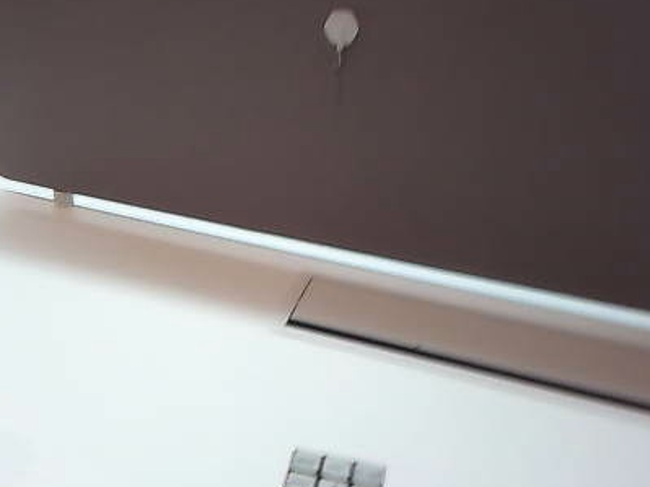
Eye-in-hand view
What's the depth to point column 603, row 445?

Around 23.6 in.

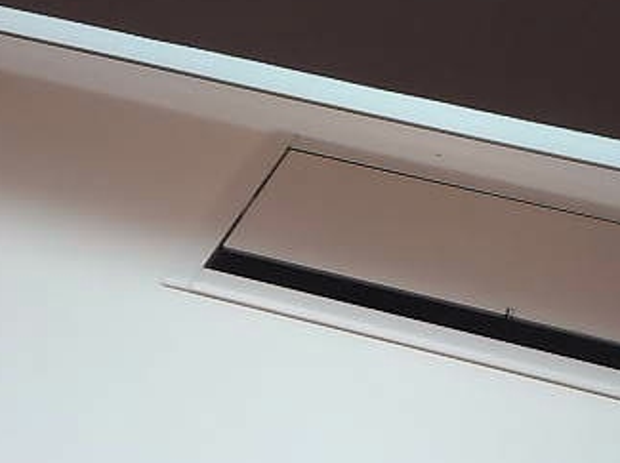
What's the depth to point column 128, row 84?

Around 18.4 in.

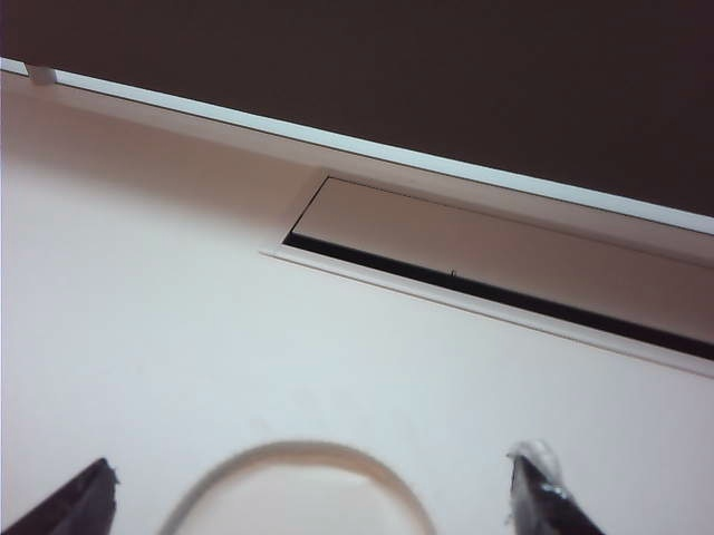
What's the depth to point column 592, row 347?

Around 12.5 in.

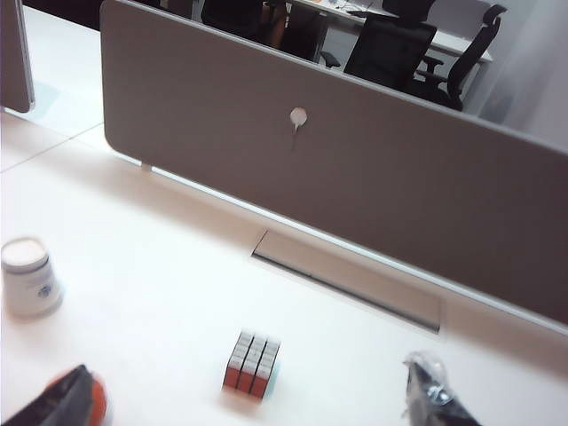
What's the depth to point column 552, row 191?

Around 26.2 in.

